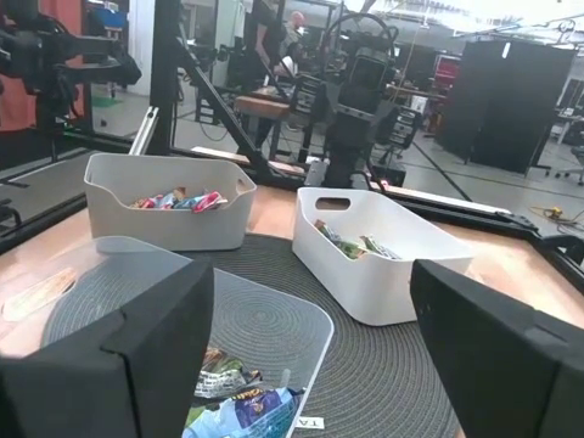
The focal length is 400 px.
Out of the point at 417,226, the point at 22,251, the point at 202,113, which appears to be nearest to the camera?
the point at 22,251

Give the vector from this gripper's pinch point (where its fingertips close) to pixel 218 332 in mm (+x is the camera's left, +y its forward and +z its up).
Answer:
(74, 245, -85)

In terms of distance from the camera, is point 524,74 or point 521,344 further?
point 524,74

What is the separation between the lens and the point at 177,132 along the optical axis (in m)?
0.877

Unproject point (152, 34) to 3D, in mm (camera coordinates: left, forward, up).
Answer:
(249, 688, 329)

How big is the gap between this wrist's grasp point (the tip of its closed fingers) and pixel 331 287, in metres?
0.343

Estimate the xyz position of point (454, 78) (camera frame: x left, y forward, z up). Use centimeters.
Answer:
(-214.9, 523.8, 186.2)

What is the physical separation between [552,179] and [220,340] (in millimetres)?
6033

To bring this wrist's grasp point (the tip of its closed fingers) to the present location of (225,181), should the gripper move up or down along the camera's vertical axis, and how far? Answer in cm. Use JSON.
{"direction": "up", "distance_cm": 7.3}

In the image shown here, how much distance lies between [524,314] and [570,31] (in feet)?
18.517

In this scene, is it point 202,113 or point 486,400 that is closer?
point 486,400

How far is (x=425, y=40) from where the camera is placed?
189.88 inches

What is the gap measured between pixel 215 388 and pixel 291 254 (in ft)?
0.825

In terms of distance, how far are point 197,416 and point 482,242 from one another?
0.593m

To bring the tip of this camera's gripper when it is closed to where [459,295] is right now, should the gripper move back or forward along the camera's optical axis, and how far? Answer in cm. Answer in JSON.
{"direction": "back", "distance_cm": 2.5}

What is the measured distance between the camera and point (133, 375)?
0.060 meters

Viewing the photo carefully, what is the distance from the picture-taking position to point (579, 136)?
4.753 meters

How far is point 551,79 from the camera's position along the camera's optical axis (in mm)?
4768

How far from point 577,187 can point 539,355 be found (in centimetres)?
612.9

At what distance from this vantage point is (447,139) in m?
5.517

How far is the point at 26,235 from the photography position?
44.8cm

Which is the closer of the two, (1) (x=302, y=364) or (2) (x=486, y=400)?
(2) (x=486, y=400)

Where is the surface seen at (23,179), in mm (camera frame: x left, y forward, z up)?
(1877, 2666, 276)

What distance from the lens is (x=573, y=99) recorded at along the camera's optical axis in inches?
185.02

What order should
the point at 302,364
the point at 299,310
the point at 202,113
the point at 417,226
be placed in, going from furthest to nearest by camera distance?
the point at 202,113
the point at 417,226
the point at 299,310
the point at 302,364

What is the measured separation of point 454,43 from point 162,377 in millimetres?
5552

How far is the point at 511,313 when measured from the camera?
0.241 feet
